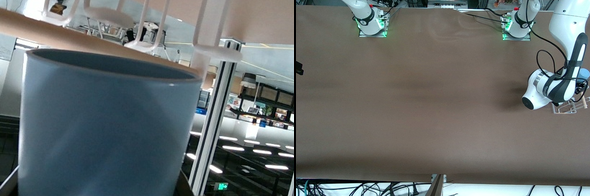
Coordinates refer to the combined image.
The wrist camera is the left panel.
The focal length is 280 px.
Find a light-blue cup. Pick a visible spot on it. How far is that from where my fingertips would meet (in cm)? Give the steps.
Where the fingertips would meet: pixel (100, 172), depth ≈ 16.4 cm
Light-blue cup: pixel (104, 143), depth ≈ 9.4 cm
Forward = object depth − fingertip depth = 9.4 − 16.4 = -7.0 cm
Right of the fingertips ≈ 0.6 cm
Down from the fingertips ≈ -3.7 cm
Total distance = √(forward² + right² + down²) = √((-7.0)² + 0.6² + (-3.7)²) = 7.9 cm
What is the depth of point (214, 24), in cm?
21.3
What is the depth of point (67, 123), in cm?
9.5
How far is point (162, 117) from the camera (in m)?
0.096
